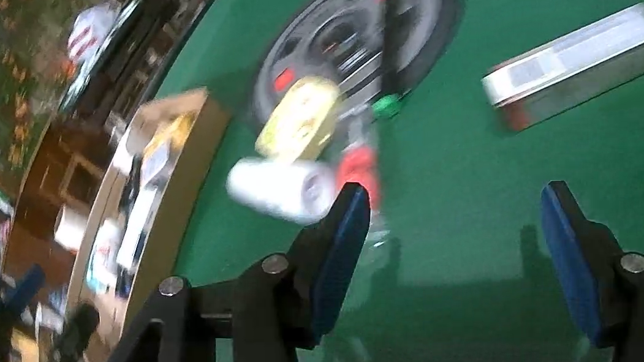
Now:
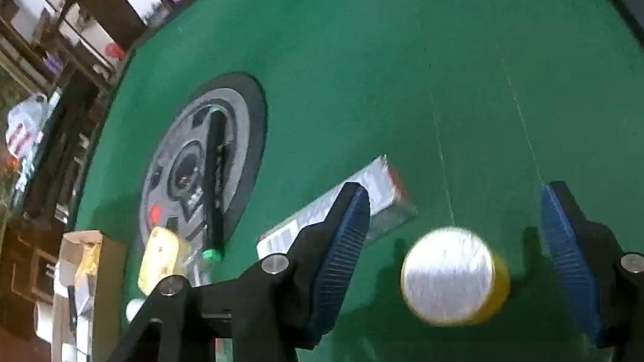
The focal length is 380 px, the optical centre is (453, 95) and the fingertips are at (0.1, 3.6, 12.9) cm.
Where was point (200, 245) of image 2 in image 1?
[366, 97]
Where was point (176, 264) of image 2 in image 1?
[328, 116]
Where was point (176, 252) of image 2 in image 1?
[331, 102]
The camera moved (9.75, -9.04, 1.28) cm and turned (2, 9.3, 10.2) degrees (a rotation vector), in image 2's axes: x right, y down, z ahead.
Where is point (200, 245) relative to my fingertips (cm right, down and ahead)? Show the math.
Match in image 1: (366, 97)
Lens distortion: too large to triangulate
Estimated depth ≈ 23.1 cm
Right of the camera ≈ -19.8 cm
Down from the camera ≈ 11.8 cm
Offset = (right, down, depth) - fingertips = (-19.8, 11.8, 23.1) - (0.1, 3.6, 12.9) = (-19.9, 8.2, 10.2) cm
Is that point where the fingertips would close? no
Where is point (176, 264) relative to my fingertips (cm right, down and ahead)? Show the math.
Match in image 1: (328, 116)
Lens distortion: too large to triangulate
Estimated depth ≈ 21.5 cm
Right of the camera ≈ -21.6 cm
Down from the camera ≈ 13.2 cm
Offset = (right, down, depth) - fingertips = (-21.6, 13.2, 21.5) - (0.1, 3.6, 12.9) = (-21.7, 9.6, 8.6) cm
Is that point where the fingertips would close? no
